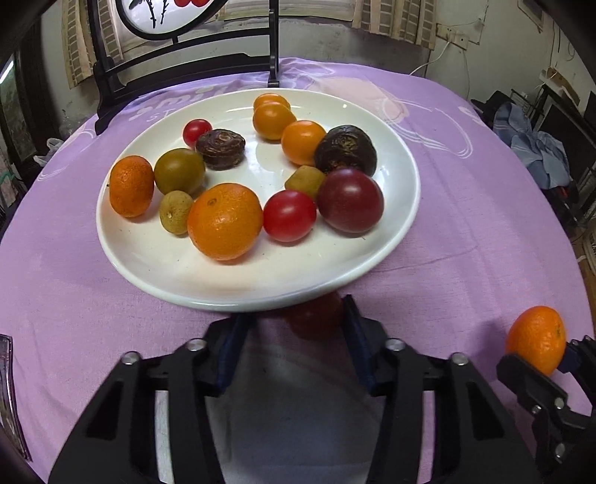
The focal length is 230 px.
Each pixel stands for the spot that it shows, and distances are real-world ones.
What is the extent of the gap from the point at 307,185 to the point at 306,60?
0.446 m

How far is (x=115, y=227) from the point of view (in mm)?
123

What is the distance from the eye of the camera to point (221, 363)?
0.073 meters

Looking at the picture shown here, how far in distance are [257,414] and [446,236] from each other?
0.592ft

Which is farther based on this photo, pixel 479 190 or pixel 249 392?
pixel 479 190

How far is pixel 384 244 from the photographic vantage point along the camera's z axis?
108 millimetres

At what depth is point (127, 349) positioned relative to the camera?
0.105 m

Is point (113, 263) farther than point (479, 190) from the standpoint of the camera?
No

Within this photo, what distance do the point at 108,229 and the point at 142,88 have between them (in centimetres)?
37.7

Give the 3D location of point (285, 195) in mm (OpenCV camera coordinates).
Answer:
(-5, -28, 125)

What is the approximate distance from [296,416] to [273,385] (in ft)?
0.068

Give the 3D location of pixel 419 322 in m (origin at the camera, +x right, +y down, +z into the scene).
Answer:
(0.077, 0.047, 0.120)

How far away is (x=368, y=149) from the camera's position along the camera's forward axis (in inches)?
5.37

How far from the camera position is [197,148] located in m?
0.167

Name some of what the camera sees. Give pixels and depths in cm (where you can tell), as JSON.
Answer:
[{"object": "phone", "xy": [8, 391]}, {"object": "white plate", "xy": [261, 283], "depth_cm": 12.3}, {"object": "loose red tomato", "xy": [317, 317], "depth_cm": 10.5}]

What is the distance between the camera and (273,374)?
0.105 metres

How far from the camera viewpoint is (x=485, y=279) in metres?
0.133
